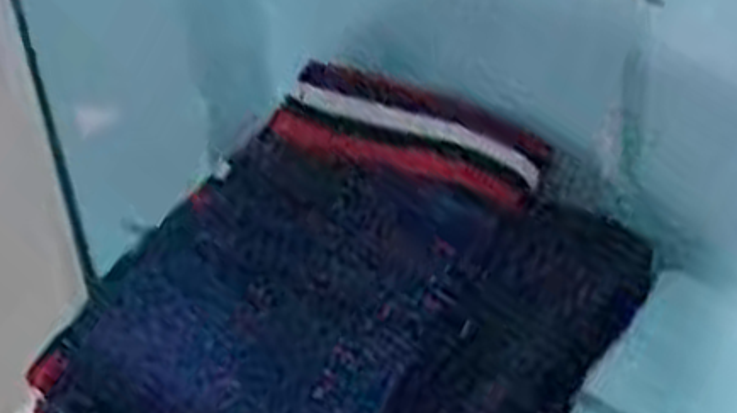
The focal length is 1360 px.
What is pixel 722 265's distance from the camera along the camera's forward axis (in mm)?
773

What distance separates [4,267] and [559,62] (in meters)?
0.897

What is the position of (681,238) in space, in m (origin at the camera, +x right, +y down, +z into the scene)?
(0.179, 0.019, 0.780)

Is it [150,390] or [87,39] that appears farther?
[87,39]

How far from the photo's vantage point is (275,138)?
2.758ft

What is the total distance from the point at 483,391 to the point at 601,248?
0.359 ft

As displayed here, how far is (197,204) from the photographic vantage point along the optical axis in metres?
0.826

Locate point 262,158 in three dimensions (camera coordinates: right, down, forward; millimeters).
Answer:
(-65, -29, 836)

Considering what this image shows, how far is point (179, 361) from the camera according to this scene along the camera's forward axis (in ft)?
2.623

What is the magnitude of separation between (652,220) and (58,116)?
420 mm

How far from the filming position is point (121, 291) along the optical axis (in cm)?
79.4

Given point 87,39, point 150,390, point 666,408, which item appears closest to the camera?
point 666,408

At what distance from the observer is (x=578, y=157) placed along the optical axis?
0.779m

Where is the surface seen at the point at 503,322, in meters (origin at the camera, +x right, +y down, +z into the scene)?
(0.077, 0.066, 0.779)

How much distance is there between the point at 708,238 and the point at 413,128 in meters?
0.184

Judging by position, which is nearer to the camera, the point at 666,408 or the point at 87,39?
the point at 666,408

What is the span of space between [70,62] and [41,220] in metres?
0.630

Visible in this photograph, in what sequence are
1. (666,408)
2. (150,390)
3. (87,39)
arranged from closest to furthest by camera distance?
(666,408)
(150,390)
(87,39)

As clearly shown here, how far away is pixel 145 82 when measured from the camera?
90.9cm

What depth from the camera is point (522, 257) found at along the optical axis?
78.5 cm

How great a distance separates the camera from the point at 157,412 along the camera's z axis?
80.0cm

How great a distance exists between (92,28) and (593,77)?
33.1cm
